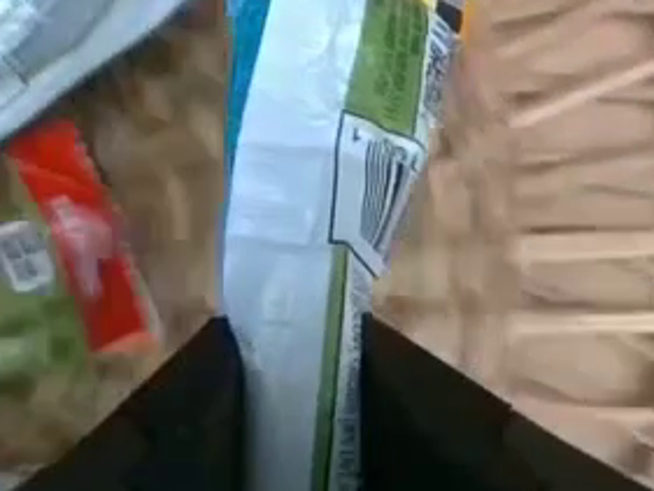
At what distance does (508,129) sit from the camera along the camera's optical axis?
15.4cm

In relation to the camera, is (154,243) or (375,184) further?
(154,243)

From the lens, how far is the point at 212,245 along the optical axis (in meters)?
0.137

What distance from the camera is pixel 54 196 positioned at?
114mm

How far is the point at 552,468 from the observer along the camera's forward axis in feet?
0.224

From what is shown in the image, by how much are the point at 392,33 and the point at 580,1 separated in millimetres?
68

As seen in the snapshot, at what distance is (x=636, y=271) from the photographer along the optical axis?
0.163m

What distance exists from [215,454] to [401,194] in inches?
1.85

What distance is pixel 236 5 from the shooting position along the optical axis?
0.106 meters

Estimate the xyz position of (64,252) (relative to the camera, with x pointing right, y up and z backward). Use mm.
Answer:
(-42, -1, -115)

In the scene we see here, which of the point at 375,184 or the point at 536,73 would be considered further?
the point at 536,73

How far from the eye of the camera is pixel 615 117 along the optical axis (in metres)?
0.160

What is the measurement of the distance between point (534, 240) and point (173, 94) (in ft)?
0.249

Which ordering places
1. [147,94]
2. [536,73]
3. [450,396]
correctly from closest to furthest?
[450,396]
[147,94]
[536,73]

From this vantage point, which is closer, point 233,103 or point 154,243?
point 233,103

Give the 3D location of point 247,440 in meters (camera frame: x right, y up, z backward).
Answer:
(-0.010, -0.023, -0.089)

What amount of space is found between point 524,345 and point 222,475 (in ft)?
0.307

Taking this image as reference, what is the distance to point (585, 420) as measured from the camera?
161 millimetres

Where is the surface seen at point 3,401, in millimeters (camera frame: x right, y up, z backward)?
(-52, -25, -115)

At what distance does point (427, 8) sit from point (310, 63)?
0.86 inches

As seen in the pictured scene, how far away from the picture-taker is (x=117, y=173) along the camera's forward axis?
127 mm

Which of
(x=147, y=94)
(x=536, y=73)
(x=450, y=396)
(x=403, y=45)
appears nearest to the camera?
(x=450, y=396)
